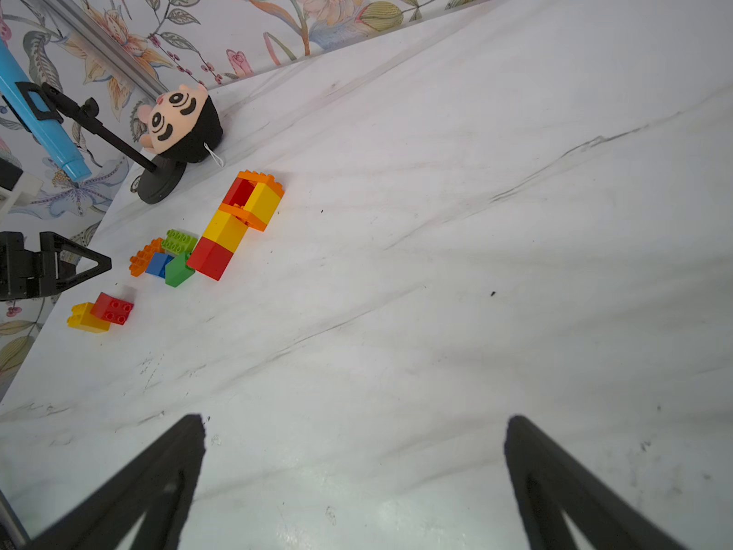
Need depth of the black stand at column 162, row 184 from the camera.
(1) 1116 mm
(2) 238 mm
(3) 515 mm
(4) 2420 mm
3
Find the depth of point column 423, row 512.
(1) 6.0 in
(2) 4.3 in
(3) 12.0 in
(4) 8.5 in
4
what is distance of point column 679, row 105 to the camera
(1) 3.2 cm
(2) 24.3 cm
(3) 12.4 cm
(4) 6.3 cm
2
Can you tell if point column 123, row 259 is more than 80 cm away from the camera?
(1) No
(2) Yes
1
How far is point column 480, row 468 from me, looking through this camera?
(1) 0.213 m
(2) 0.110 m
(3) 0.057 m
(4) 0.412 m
1
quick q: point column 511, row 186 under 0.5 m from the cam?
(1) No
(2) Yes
2
